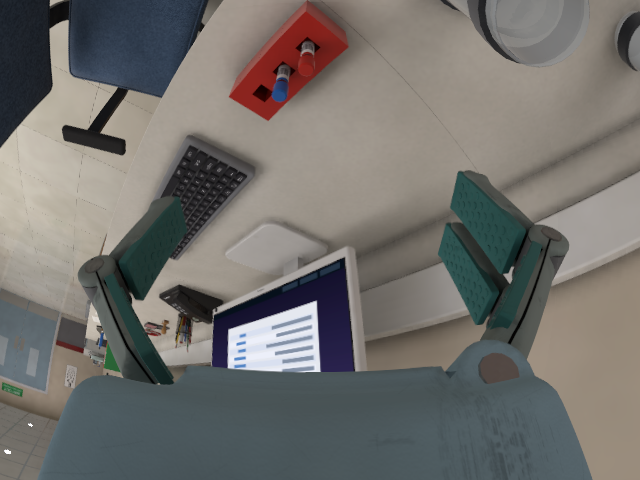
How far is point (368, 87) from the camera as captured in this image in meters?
0.37

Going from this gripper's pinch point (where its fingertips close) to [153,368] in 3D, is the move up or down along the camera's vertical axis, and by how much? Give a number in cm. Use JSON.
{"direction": "down", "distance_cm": 4.3}

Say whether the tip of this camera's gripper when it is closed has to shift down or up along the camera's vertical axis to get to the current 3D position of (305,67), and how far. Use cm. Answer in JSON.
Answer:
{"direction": "up", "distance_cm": 14.5}

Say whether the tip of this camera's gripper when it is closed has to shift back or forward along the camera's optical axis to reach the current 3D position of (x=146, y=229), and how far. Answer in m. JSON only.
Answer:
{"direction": "back", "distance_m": 0.029}

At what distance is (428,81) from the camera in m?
0.35

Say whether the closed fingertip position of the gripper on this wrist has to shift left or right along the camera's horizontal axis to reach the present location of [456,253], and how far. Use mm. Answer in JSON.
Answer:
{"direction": "right", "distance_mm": 61}

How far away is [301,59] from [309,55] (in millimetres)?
12

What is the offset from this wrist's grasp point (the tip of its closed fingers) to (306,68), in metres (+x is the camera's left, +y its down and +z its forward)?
(0.010, -0.145, 0.116)

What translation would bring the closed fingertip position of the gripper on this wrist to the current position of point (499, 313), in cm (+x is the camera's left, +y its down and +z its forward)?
(-3.8, 2.7, -7.7)

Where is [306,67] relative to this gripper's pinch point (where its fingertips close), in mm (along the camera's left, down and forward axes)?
(10, -145, 116)

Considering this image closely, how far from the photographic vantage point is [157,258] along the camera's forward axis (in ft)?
0.35

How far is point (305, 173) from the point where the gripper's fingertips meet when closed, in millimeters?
407

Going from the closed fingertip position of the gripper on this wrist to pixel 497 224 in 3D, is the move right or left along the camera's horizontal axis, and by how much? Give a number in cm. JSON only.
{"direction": "right", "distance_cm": 6.2}

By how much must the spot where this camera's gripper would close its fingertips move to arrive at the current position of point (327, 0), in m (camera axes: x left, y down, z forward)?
(-0.010, -0.256, 0.135)

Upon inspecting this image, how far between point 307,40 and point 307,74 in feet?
0.21

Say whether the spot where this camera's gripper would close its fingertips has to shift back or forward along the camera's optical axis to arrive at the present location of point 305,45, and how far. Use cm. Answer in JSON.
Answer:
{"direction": "forward", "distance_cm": 13.7}

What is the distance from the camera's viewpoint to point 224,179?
1.626 feet

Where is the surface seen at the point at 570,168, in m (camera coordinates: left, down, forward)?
(-0.485, -0.138, 0.434)

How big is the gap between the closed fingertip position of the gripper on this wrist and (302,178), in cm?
41.6
